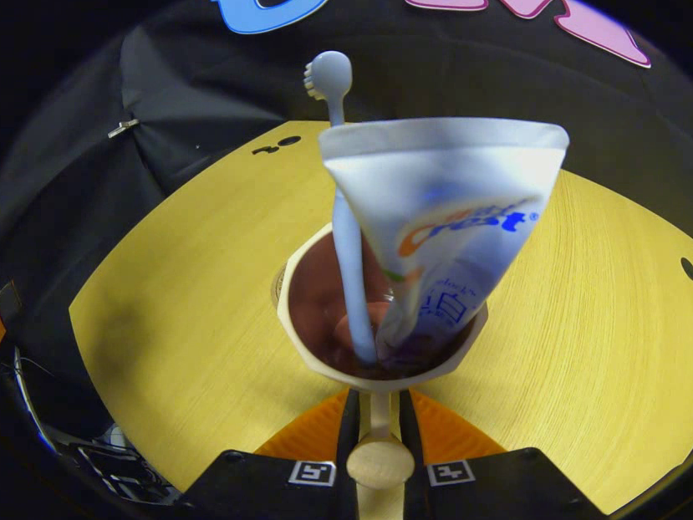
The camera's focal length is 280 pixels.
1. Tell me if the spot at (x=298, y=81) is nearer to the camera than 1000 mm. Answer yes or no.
Yes
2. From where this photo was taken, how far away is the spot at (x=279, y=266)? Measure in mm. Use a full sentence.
From the lens, the spot at (x=279, y=266) is about 291 mm away.
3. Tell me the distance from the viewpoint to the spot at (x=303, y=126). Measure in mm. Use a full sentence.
The camera is separated from the spot at (x=303, y=126) by 610 mm.
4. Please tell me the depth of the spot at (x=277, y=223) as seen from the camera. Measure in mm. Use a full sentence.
Seen from the camera, the spot at (x=277, y=223) lies at a depth of 346 mm.
